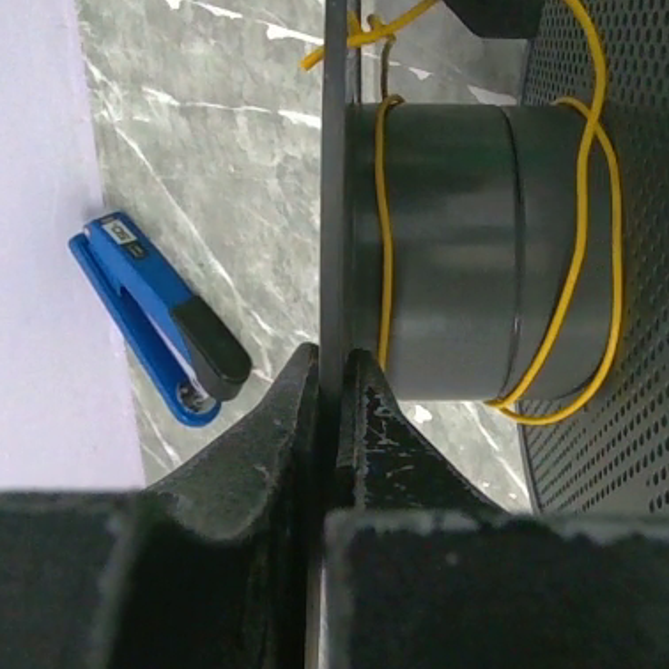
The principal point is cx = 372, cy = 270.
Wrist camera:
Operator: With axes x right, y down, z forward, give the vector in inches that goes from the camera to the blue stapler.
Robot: (-4.5, 2.0, 18.9)
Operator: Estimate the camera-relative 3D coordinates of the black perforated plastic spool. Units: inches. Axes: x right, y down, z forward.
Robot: (2.1, 1.5, 6.0)
